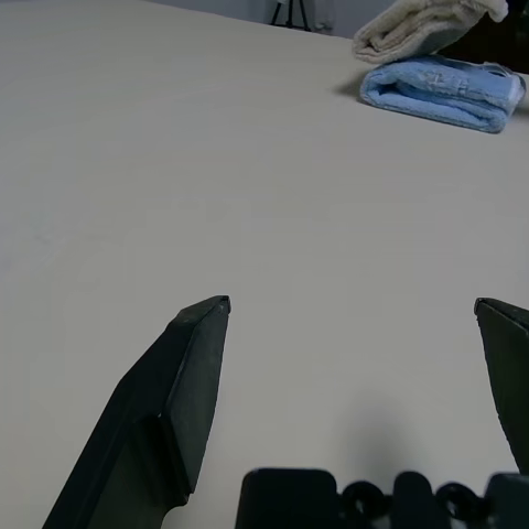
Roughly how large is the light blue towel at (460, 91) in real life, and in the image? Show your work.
Real span ~ 17.5 cm
Edges: (371, 71), (517, 104)
Apparent span = sqrt((517 - 371)**2 + (104 - 71)**2) = 150 px
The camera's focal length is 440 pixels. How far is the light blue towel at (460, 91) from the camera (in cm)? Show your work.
Depth = focal length * real span / apparent span = 440 * 17.5 / 150 = 51.3 cm
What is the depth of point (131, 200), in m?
0.339
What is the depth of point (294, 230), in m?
0.322
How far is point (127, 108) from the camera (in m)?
0.497
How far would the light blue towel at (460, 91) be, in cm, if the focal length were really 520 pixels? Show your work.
Depth = focal length * real span / apparent span = 520 * 17.5 / 150 = 60.7 cm
